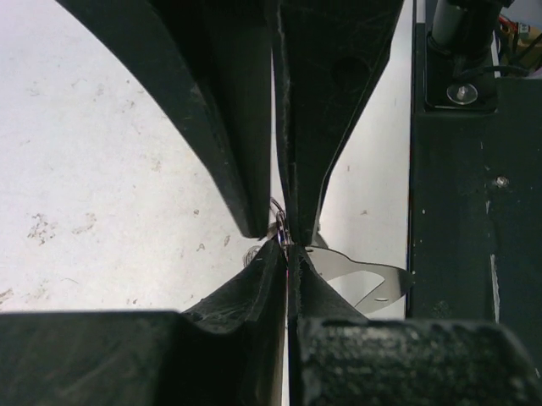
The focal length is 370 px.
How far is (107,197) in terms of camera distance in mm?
381

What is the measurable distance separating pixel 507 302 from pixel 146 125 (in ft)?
1.288

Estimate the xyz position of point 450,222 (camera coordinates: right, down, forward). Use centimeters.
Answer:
(15.4, 1.6, 30.4)

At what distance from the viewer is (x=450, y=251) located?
292 millimetres

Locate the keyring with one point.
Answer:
[361, 283]

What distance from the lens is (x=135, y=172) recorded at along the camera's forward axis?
0.391m

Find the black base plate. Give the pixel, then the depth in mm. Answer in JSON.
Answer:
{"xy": [492, 237], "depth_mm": 291}

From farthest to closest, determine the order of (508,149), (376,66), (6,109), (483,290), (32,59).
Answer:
(32,59) > (6,109) > (508,149) > (483,290) > (376,66)

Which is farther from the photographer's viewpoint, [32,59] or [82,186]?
[32,59]

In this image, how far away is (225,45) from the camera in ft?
0.291

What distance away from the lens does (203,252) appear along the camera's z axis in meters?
0.331

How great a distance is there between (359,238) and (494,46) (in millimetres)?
280

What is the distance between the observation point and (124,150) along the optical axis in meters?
0.410

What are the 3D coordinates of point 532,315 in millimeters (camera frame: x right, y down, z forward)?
(195, 84, 256)

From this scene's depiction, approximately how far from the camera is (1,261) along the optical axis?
364mm

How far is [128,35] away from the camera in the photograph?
0.077 m

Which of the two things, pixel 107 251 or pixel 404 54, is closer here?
pixel 107 251

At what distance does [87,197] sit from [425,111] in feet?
1.168

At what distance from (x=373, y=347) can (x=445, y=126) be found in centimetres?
37.3
